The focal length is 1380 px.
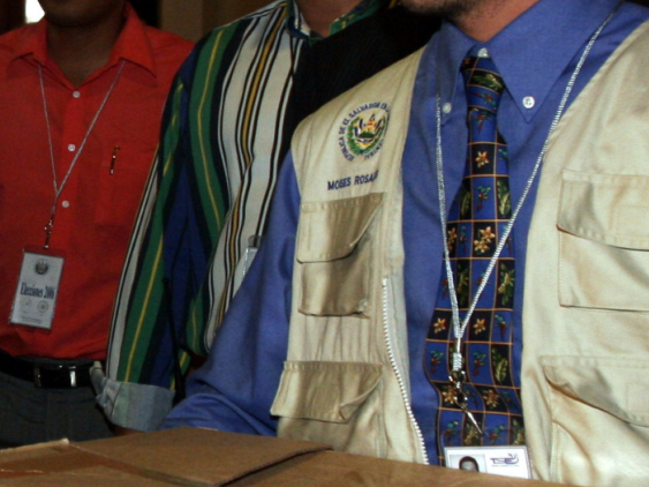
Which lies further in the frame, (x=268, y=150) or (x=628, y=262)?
(x=268, y=150)

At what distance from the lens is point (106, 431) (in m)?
2.85

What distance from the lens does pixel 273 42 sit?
8.36ft

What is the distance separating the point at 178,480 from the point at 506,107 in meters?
0.68

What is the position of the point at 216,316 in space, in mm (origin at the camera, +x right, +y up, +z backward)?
(-176, -118, -2225)

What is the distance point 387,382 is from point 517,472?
0.18m

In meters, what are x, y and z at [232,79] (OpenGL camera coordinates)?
(-0.17, 0.30, -2.52)

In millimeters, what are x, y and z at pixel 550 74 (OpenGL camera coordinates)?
(251, 189, -1587)

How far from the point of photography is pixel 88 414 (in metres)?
2.91

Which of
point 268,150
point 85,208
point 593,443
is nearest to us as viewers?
point 593,443

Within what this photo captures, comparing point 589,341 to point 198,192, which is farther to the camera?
point 198,192

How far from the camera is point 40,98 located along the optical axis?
10.5ft

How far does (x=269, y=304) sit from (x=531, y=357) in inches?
14.6

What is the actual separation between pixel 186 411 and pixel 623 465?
51 centimetres

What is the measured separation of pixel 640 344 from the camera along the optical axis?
1.42 metres

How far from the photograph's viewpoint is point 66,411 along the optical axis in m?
2.92

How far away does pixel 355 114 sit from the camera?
1684 millimetres

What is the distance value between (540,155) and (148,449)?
22.5 inches

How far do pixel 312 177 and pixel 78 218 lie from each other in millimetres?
1460

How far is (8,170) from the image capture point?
3.10 m

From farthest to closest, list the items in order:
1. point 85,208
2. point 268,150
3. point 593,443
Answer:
1. point 85,208
2. point 268,150
3. point 593,443

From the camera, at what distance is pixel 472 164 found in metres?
1.58

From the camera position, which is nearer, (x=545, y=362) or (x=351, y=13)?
(x=545, y=362)
